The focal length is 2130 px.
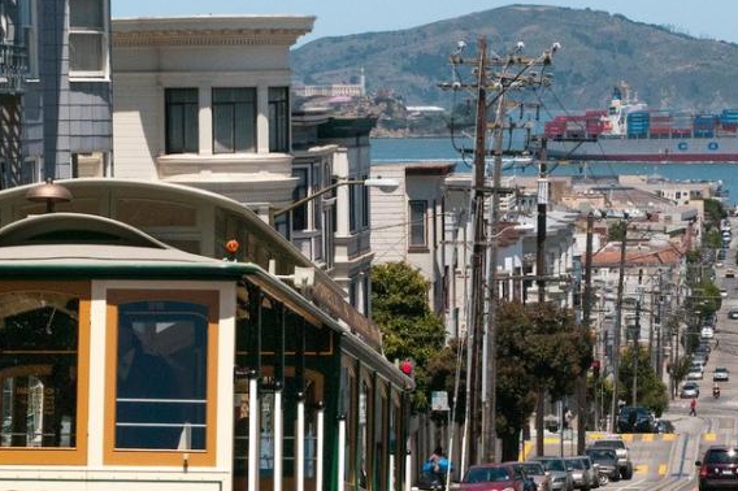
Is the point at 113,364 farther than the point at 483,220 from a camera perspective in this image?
No

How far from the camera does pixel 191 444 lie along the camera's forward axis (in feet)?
41.1

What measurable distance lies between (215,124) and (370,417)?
3391 centimetres

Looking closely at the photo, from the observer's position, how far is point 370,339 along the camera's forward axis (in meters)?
18.5

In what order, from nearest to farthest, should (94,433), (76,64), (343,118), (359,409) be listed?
(94,433), (359,409), (76,64), (343,118)

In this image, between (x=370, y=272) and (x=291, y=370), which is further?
(x=370, y=272)

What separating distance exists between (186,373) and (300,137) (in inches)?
1941

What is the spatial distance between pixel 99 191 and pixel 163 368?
1.88 meters

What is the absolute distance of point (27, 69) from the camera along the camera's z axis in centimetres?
3656

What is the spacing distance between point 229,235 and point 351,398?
2.09m

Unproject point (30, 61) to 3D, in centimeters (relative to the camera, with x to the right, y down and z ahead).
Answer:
(-587, -318, 3700)

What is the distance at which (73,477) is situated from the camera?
12.4 meters

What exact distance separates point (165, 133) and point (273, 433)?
37945mm

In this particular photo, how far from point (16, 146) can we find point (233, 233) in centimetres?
2265

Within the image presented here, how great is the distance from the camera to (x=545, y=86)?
70757 mm

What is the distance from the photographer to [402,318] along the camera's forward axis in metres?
75.7

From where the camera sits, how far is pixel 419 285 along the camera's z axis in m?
76.1

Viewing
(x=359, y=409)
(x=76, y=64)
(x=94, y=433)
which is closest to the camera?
(x=94, y=433)

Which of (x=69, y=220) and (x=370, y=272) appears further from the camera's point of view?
(x=370, y=272)

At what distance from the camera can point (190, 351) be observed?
1262 centimetres

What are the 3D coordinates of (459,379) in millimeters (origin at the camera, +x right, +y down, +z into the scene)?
(3007, 4477, 70716)

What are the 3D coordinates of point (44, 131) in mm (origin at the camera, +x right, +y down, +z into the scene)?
(-6042, -2116, 39704)

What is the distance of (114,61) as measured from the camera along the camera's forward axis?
50.1m
